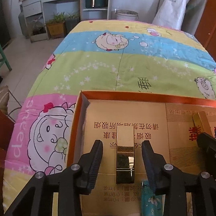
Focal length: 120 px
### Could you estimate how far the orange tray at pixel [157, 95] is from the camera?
15.3 centimetres, roughly.

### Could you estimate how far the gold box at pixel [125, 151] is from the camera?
11.6 centimetres, roughly.

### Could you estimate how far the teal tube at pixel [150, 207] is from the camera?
9.5 centimetres, roughly.

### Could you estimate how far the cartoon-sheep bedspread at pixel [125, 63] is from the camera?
22.9 centimetres, roughly.

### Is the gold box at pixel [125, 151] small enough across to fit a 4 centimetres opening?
Yes.

